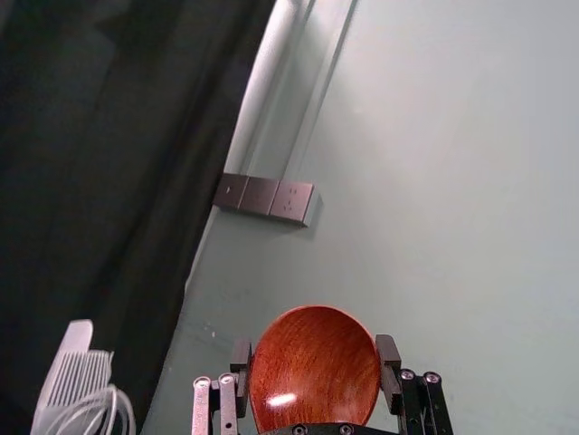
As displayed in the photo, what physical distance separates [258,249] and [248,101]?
38.1 centimetres

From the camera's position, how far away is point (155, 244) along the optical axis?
2.712 feet

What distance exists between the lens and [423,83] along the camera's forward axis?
0.749m

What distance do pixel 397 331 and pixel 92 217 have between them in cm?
65.1

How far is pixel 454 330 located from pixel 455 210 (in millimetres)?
216

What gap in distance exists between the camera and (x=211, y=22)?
820 millimetres

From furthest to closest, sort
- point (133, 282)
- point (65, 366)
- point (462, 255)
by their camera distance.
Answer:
point (133, 282), point (462, 255), point (65, 366)

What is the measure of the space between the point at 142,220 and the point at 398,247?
0.561 m

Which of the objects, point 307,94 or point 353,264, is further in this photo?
point 307,94

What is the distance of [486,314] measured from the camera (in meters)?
0.601

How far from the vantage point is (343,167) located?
794 mm

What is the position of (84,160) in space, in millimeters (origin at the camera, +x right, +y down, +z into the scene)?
(-411, -115, 711)

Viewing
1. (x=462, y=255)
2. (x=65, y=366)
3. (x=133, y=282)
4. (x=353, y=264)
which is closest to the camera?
(x=65, y=366)

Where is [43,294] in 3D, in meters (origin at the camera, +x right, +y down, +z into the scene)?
(-0.495, 0.155, 0.712)

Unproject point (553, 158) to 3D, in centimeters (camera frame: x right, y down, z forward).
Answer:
(45.8, -10.4, 61.1)

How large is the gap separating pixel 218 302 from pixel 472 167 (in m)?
0.618

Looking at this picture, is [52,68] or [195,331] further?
[195,331]

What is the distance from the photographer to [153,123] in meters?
0.766

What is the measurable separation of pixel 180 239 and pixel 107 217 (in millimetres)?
172

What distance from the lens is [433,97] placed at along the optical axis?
0.733 metres

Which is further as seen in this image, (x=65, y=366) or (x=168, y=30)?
(x=168, y=30)

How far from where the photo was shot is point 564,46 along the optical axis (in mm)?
641

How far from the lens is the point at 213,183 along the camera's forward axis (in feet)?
2.936
